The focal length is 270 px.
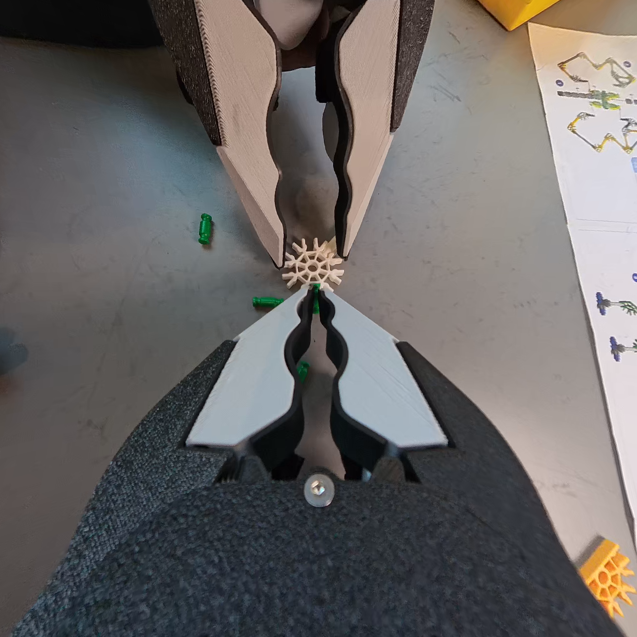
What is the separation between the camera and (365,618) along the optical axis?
1.49 inches

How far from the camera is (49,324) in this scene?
144mm

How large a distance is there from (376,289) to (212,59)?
0.127 m

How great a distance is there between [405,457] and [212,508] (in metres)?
0.042

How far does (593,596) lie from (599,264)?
9.00 inches

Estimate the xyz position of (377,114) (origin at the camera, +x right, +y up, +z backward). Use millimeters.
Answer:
(25, 88, -115)

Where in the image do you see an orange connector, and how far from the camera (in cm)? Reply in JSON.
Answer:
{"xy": [608, 582], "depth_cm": 14.1}

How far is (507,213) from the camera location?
190mm

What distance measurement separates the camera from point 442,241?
0.180 m

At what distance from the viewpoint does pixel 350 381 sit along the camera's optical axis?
0.081 m

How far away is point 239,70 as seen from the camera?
0.095m

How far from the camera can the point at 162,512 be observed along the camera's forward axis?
49 mm

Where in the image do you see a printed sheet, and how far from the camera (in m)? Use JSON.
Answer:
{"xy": [593, 206], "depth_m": 0.199}

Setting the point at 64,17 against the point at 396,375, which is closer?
the point at 396,375

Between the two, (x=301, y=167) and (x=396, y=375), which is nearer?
(x=396, y=375)

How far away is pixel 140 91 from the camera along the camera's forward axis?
17.8cm

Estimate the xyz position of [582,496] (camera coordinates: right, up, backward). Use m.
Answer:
(0.154, -0.104, -0.156)

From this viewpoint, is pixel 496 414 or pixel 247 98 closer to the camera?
pixel 247 98

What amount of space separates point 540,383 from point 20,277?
1.020 ft

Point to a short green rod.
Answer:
(316, 299)
